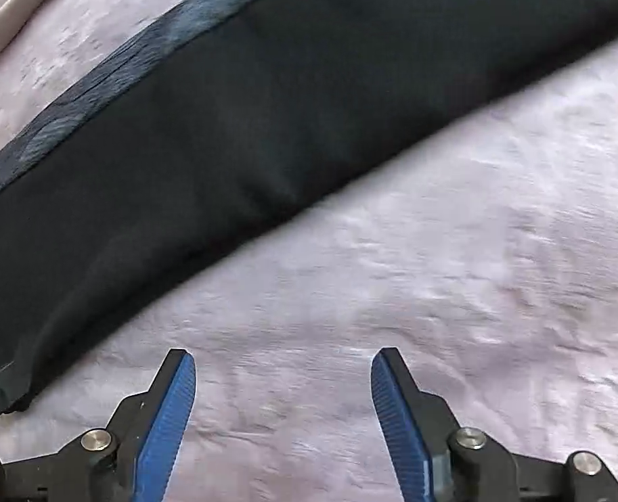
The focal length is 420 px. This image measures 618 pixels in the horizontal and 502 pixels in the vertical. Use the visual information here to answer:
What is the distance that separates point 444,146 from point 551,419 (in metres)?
0.14

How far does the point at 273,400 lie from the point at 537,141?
0.631 ft

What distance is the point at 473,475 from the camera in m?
0.07

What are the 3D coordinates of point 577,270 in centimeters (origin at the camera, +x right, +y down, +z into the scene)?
(12.3, 0.8, 16.3)

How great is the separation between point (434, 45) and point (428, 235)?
99 millimetres

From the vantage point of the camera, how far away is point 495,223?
0.18 meters

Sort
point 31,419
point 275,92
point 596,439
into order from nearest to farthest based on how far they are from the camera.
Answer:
point 596,439
point 275,92
point 31,419

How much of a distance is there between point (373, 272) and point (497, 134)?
0.09 m

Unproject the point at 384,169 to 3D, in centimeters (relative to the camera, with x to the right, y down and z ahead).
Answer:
(3.9, -4.1, 20.8)

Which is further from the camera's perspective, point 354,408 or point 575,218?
point 354,408

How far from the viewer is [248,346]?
22.6 centimetres

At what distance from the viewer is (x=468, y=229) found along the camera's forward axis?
18.6 centimetres

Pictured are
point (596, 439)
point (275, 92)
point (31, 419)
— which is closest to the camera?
point (596, 439)

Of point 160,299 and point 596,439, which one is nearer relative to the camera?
point 596,439

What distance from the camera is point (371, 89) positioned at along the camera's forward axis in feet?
0.66

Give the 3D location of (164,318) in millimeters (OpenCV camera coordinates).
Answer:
(-91, 43, 251)

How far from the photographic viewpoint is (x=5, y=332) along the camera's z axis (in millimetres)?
255

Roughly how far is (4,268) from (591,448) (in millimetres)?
388

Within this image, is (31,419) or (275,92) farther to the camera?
(31,419)

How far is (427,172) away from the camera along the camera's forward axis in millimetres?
198

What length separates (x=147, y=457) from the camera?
7.3 cm

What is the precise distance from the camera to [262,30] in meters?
0.22
